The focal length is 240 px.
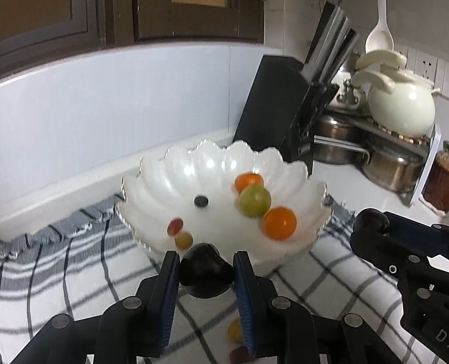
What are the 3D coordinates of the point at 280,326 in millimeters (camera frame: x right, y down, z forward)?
(19, 46, 66)

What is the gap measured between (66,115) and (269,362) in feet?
1.368

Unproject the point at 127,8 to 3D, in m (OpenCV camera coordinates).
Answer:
(-0.168, -0.326, 0.335)

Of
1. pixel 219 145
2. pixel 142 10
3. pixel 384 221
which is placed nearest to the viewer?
pixel 384 221

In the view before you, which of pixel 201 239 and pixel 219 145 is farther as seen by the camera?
pixel 219 145

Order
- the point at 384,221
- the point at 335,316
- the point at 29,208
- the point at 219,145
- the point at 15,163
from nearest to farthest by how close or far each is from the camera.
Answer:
the point at 384,221, the point at 335,316, the point at 15,163, the point at 29,208, the point at 219,145

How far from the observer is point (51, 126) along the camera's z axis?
29.3 cm

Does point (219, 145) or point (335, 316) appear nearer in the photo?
point (335, 316)

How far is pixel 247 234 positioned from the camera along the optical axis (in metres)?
0.329

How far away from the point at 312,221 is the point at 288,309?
250 mm

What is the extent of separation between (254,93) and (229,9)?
25.8 cm

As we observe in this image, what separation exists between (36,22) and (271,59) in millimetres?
457

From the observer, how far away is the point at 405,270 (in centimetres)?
9.1

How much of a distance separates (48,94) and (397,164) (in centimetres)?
64.1

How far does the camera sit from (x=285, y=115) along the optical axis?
0.389m

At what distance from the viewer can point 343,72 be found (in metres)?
0.444

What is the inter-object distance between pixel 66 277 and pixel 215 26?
56.3 cm

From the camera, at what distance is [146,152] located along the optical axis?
0.429m

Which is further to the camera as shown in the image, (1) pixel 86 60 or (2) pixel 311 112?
(2) pixel 311 112

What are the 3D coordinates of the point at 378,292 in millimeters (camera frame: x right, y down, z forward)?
(205, 139, 245)

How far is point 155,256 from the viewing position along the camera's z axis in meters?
0.226

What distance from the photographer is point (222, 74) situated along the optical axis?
1.535 ft

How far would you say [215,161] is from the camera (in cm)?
43.2
